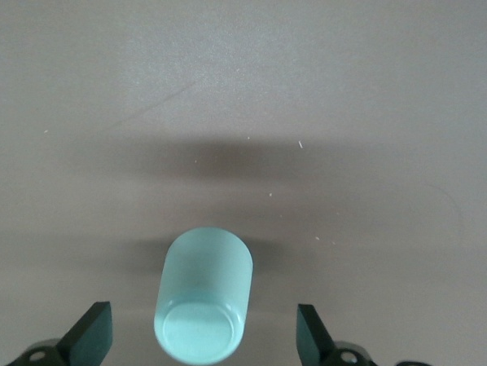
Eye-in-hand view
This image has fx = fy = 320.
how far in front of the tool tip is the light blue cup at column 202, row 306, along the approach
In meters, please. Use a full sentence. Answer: The approach depth from the fingertips to the light blue cup at column 202, row 306 is about 0.020 meters.
